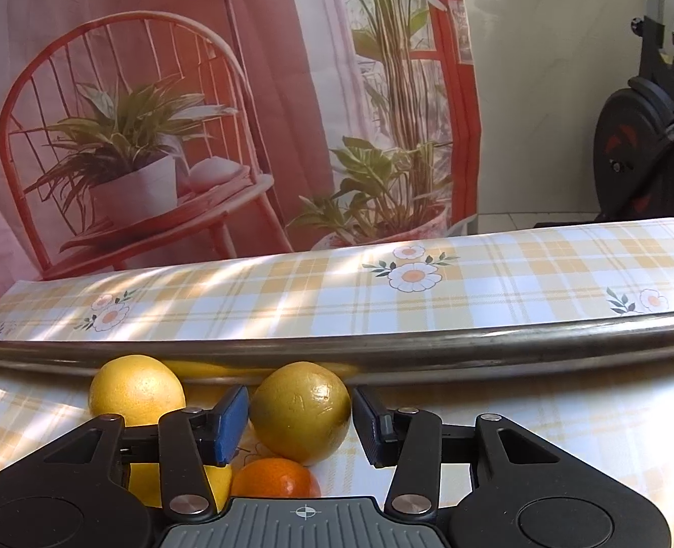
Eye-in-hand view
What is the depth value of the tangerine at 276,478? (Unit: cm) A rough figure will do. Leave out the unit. 12
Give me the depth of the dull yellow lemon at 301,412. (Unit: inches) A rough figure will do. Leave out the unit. 5
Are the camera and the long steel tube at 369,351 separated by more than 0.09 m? Yes.
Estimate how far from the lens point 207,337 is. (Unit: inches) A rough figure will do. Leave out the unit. 10
